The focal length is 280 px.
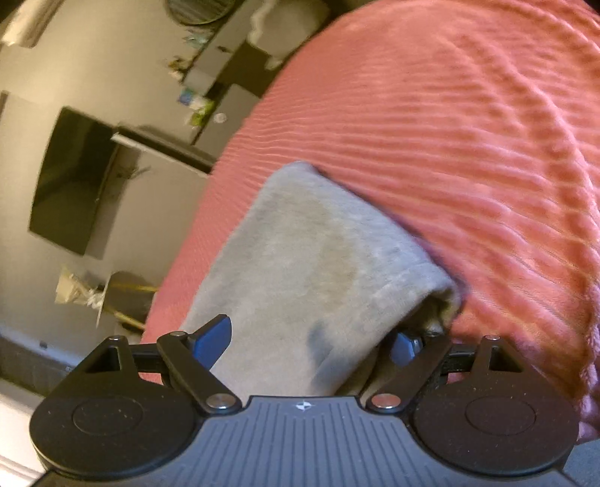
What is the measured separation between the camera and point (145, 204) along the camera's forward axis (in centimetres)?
176.7

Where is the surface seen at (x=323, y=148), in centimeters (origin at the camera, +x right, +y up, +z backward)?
(2.1, 11.9, -29.5)

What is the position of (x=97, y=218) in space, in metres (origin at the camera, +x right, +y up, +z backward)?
(-1.515, 0.272, -1.654)

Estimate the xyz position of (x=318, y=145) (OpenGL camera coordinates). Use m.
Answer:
(0.016, 0.126, -0.305)

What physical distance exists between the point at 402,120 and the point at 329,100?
0.504 ft

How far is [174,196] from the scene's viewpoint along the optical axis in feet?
5.977

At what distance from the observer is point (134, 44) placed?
1.133 meters

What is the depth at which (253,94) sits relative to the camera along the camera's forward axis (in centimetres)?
130.5

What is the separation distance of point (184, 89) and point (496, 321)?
1.848 m

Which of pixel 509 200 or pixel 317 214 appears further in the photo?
pixel 317 214

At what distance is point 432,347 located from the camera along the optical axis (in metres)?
0.083

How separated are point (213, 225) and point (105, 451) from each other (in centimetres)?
49.3

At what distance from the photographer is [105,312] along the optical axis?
1.653 metres

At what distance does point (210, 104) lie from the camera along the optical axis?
4.448 feet

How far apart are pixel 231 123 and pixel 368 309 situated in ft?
4.839

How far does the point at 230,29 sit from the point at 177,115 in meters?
0.661

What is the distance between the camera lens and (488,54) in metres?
0.147

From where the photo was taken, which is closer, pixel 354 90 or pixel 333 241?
pixel 333 241

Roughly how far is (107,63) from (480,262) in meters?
2.051

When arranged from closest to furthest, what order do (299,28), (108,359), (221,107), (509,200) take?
(108,359) < (509,200) < (299,28) < (221,107)

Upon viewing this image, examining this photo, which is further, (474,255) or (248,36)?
(248,36)

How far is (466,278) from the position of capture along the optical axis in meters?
0.131

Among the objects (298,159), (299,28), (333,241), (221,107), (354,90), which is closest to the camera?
(333,241)
